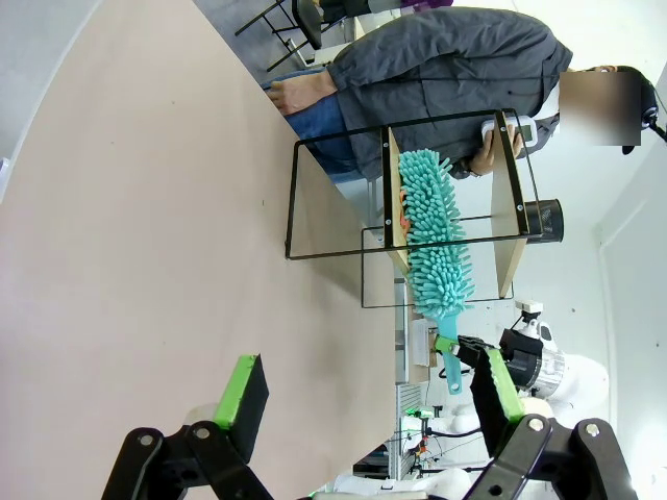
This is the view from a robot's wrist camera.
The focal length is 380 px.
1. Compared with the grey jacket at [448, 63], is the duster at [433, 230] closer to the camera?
yes
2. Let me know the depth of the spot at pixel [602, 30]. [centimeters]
about 159.5 centimeters
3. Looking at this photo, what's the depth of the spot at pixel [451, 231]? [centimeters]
about 58.9 centimeters
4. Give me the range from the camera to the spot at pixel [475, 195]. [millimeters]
about 2986 millimeters
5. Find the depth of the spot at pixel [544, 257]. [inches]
about 134.1 inches
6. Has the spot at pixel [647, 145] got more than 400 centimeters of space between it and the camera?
no
